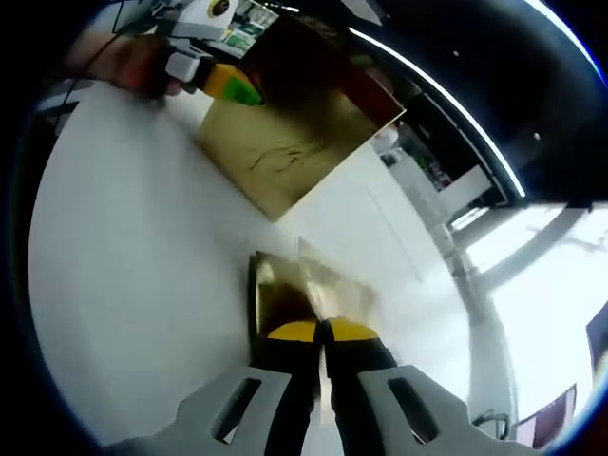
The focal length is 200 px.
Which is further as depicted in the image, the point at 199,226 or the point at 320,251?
the point at 320,251

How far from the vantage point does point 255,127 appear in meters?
0.147

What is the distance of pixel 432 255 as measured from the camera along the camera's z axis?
748 mm

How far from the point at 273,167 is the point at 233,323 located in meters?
0.126

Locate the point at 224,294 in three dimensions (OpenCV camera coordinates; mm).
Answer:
(-64, 45, 120)

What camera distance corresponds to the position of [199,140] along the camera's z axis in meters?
0.166

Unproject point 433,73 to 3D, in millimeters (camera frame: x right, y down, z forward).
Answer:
(2241, -3056, 2605)

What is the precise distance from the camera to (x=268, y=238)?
17.9cm

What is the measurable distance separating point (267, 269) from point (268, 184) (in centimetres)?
7.5

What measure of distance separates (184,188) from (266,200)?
0.077m

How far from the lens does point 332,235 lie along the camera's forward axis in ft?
0.856

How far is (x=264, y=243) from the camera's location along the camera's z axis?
17.2cm

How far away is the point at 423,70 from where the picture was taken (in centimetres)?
272.2

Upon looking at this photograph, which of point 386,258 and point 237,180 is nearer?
point 237,180

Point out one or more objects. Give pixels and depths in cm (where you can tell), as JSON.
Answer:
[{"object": "mask box", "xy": [289, 134], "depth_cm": 14.4}, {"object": "table", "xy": [123, 257]}, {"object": "gold mask packet", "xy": [313, 285]}]

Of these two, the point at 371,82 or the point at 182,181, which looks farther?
the point at 182,181

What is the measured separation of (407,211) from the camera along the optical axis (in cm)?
77.5

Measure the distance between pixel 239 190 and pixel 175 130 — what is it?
0.338ft
